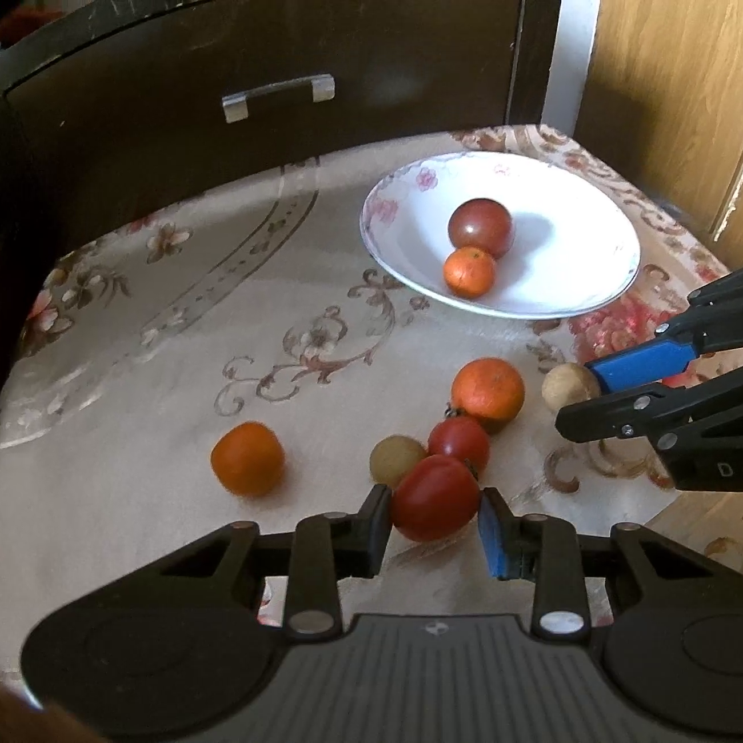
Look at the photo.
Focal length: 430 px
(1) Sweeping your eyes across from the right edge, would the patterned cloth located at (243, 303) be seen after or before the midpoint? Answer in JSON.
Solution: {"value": "after"}
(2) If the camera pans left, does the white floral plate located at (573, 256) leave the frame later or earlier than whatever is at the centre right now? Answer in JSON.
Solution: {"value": "earlier"}
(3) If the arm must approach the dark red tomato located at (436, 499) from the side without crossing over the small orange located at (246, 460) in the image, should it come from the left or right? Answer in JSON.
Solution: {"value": "right"}
